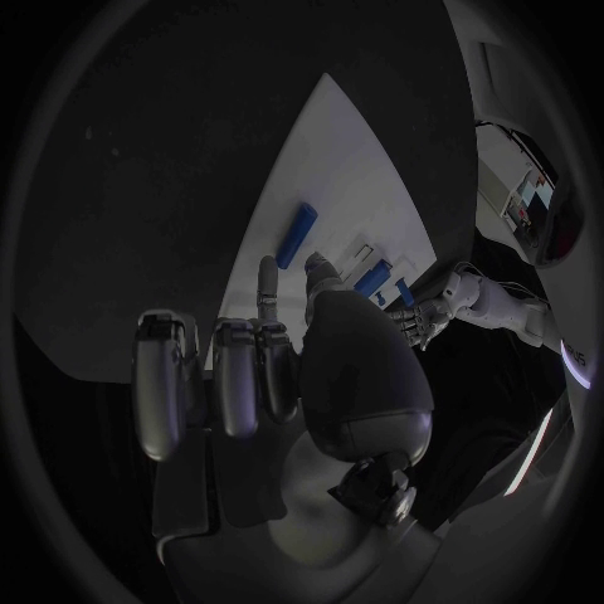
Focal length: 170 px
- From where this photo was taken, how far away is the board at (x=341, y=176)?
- Around 11.8 cm.
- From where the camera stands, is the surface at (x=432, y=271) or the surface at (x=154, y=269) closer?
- The surface at (x=154, y=269) is nearer the lens.
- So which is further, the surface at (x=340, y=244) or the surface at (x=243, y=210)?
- The surface at (x=340, y=244) is farther.
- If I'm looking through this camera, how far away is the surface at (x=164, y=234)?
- Roughly 10.3 cm.
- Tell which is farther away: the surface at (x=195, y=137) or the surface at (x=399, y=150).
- The surface at (x=399, y=150) is further.
